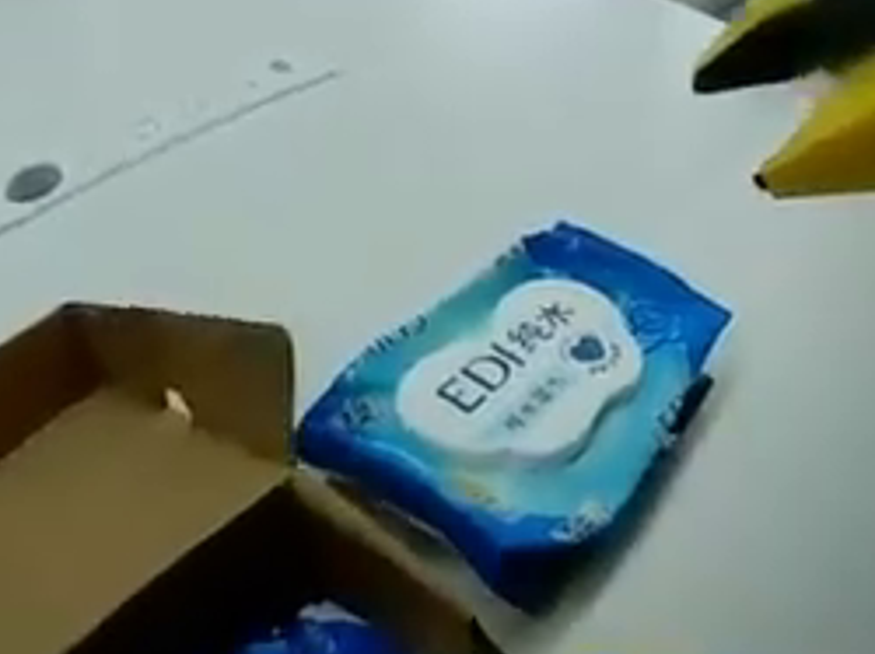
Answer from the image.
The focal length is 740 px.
How wide is the blue soft tissue pack at (516,414) from the gripper's point of view, in mm? 114 mm
What is the depth value of the blue soft tissue pack at (516,414), in mm? 273 mm
